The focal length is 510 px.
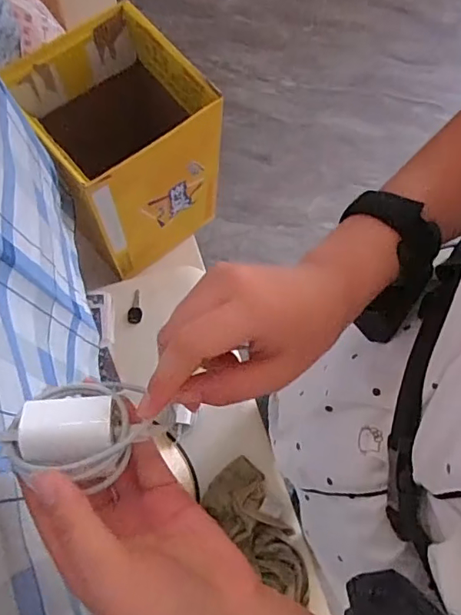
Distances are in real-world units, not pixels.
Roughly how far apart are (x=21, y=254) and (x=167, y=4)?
135.7 cm

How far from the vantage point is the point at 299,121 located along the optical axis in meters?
1.475

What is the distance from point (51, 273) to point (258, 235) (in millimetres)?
925

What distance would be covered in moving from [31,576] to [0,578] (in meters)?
0.044

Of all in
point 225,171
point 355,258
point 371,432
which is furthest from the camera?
point 225,171

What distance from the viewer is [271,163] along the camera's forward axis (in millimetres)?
1432

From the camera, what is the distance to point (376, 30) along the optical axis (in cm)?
155.3

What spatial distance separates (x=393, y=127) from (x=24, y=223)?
129.3 cm

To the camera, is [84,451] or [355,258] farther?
[355,258]

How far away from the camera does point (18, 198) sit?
444mm

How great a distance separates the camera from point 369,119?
1479 mm

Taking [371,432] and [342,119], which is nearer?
[371,432]

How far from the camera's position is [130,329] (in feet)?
2.680

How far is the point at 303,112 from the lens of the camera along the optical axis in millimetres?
1482

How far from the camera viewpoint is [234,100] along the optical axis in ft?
4.793

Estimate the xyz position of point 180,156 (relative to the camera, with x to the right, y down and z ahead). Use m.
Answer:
(-0.071, -0.212, 0.716)

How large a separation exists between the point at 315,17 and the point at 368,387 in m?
1.523

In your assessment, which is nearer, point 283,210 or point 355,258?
point 355,258

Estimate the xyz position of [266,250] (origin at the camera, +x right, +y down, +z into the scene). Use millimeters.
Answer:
(98, -154, 1365)

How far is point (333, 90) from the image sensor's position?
4.931 feet

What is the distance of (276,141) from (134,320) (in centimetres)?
84.3

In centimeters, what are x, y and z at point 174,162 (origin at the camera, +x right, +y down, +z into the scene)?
(-8.0, -20.6, 72.5)

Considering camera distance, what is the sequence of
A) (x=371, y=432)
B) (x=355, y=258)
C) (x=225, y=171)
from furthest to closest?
(x=225, y=171)
(x=371, y=432)
(x=355, y=258)
